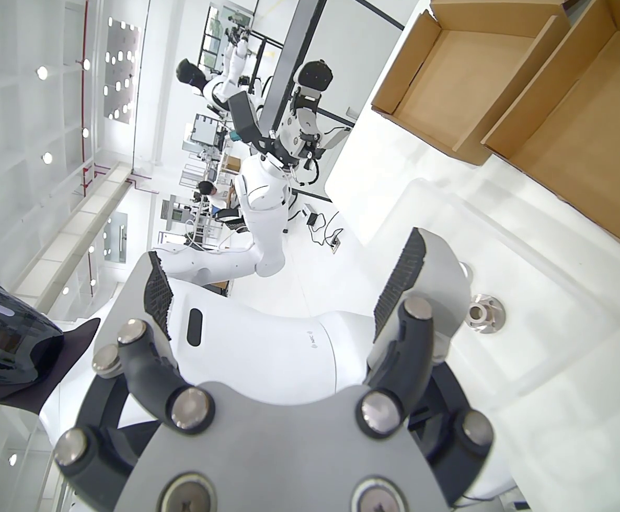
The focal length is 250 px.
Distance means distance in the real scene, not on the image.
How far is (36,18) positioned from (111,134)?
2023 millimetres

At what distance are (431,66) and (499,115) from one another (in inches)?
11.33

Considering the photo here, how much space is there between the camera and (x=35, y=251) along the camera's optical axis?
11.399 feet

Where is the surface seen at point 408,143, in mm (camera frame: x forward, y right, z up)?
(575, 221, 259)

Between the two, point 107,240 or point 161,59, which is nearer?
point 161,59

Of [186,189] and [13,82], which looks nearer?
[13,82]

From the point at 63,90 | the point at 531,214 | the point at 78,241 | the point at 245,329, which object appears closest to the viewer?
the point at 531,214

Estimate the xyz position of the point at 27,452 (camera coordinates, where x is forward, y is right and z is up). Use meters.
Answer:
(3.110, -4.195, -2.975)

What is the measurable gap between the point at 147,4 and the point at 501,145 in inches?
206.76

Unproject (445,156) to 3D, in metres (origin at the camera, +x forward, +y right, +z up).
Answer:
(0.485, 0.257, 0.191)

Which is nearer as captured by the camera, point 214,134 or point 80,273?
point 214,134

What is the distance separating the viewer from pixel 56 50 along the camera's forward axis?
8.821 ft

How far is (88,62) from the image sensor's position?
3.23 meters

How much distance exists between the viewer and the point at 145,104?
384.5 centimetres

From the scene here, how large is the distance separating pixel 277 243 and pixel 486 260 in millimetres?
462

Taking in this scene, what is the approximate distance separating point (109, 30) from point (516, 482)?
5803 mm

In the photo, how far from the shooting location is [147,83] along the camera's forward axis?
368.3 cm

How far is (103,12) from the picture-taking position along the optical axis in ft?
9.77

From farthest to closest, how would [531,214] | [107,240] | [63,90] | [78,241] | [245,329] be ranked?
[107,240]
[78,241]
[63,90]
[245,329]
[531,214]

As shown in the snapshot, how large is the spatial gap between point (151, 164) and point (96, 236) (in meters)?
1.64

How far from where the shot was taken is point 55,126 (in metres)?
3.17

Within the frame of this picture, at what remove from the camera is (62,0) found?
7.972 ft

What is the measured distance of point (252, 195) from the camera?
1.618 feet
